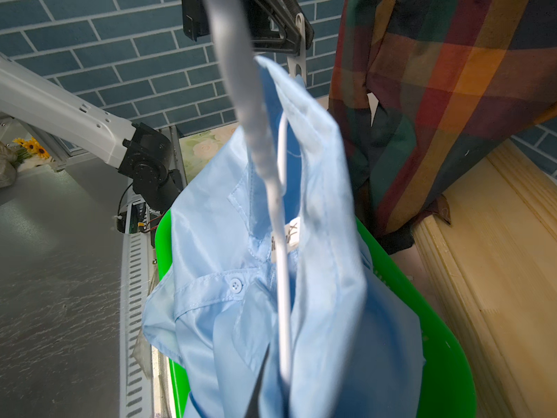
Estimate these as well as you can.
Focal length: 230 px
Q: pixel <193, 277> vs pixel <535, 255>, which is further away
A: pixel <535, 255>
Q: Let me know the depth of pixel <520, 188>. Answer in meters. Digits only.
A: 0.450
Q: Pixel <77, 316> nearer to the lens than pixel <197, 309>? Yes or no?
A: No
